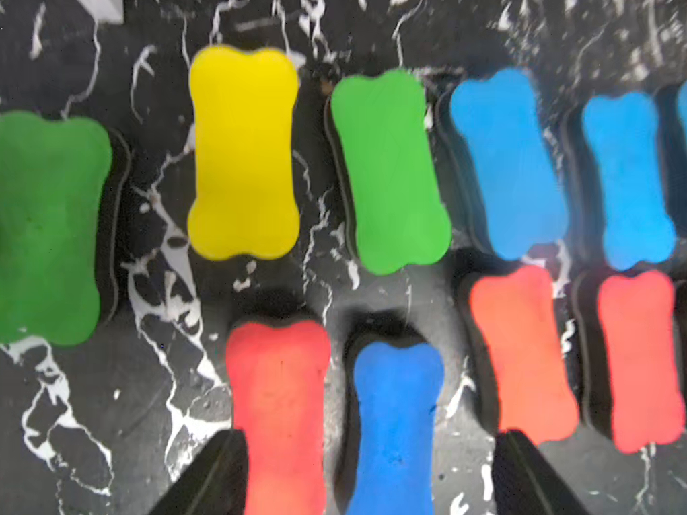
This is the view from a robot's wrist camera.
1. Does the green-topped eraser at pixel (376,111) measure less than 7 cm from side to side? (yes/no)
Yes
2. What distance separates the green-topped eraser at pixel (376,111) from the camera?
Seen from the camera, the green-topped eraser at pixel (376,111) lies at a depth of 17 cm.
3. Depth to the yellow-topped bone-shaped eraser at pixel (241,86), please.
The distance between the lens and the yellow-topped bone-shaped eraser at pixel (241,86) is 16 cm.
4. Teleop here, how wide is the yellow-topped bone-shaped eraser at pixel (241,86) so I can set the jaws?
In reality, the yellow-topped bone-shaped eraser at pixel (241,86) is 3 cm wide.
